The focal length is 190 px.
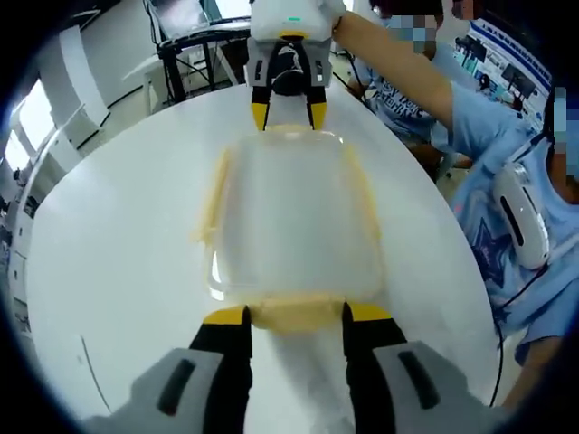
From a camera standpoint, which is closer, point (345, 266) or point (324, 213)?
point (345, 266)

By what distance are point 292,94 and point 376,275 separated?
332mm

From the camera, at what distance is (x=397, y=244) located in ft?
0.578

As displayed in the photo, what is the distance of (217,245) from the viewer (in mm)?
173

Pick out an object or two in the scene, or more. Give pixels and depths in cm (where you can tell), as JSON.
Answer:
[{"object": "blue shirt", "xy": [479, 206]}, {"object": "yellow end latch", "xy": [294, 318], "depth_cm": 10.5}, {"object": "round white table", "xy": [118, 262]}, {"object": "clear storage box", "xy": [289, 217]}]

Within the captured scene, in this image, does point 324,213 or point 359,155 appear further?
point 359,155

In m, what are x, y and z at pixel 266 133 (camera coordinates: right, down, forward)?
(-0.038, -0.113, 0.241)

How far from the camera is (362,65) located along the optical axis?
51.0cm

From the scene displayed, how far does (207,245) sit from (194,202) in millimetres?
57

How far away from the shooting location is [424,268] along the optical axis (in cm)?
16.3

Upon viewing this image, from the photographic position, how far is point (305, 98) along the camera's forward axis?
308 millimetres

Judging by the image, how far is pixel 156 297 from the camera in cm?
14.3

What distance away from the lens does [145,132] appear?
0.273 meters

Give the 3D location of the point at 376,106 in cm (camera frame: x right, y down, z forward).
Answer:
(31.8, -42.3, 59.5)

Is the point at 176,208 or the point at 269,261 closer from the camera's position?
the point at 269,261

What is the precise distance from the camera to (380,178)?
0.217 metres

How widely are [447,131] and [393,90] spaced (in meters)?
0.224

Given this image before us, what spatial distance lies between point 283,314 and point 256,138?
222 millimetres
